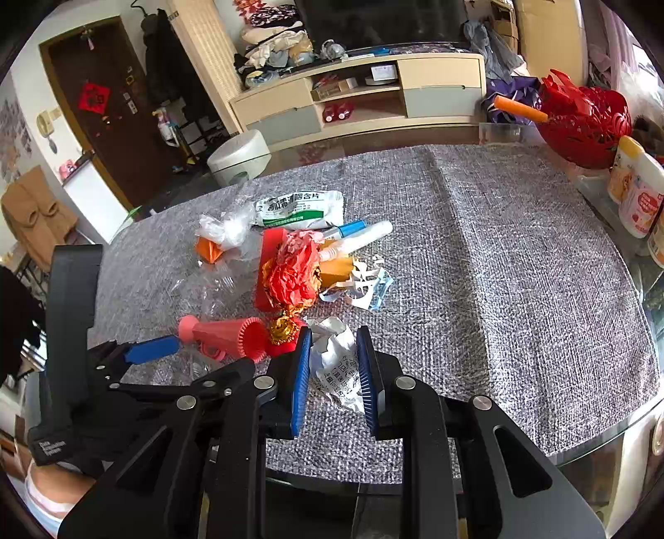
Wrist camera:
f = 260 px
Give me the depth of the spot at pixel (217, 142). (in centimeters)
Somewhere near 176.5 cm.
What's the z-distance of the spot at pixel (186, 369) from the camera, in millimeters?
210 mm.
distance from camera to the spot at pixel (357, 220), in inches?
Roughly 10.9 in.
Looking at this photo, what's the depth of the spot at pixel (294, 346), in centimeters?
Somewhere near 17.1 cm.
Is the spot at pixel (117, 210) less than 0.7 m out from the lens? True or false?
false
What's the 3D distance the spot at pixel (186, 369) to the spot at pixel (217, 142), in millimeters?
The distance is about 2109 mm.
